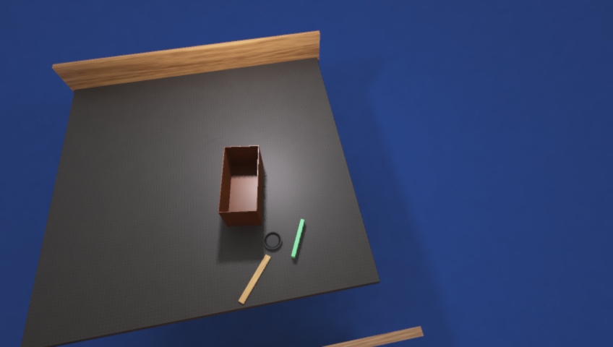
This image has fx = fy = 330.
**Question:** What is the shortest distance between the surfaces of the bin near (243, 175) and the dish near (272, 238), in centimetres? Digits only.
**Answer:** 3.7

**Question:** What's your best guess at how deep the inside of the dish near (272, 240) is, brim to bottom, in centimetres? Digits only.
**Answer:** 0.7

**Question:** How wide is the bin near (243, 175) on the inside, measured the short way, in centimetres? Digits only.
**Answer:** 11.1

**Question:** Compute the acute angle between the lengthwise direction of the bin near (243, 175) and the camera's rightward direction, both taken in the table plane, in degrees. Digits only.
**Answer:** 88

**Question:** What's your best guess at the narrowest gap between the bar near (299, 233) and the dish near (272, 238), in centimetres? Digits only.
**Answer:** 4.3

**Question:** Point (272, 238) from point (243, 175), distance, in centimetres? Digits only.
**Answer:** 25.8

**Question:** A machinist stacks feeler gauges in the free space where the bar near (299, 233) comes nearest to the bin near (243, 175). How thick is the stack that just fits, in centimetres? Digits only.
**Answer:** 12.3

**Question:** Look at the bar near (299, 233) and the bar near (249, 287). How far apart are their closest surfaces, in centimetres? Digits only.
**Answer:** 6.5

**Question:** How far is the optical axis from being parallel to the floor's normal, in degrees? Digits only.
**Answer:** 29

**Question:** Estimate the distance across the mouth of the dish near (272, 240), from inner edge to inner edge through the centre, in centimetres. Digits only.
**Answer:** 5.2

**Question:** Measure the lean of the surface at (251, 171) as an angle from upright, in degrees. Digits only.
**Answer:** 90

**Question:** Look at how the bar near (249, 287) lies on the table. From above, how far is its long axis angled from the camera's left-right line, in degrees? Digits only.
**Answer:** 62

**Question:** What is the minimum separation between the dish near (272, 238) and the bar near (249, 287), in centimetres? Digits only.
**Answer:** 1.9

